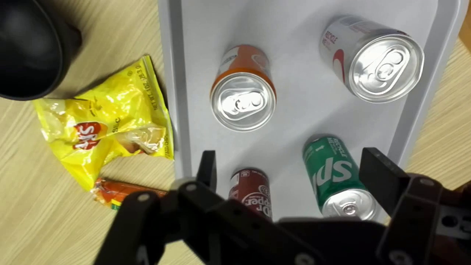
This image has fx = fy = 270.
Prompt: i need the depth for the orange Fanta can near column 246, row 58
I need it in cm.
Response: 24.3 cm

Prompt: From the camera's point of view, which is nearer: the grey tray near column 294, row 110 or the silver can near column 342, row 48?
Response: The silver can

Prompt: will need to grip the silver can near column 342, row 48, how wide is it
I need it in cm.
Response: 5.8 cm

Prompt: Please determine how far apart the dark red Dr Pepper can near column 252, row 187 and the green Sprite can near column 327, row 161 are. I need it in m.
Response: 0.099 m

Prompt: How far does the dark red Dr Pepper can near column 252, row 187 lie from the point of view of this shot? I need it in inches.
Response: 13.4 in

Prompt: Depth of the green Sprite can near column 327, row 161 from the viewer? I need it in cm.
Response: 30.1 cm

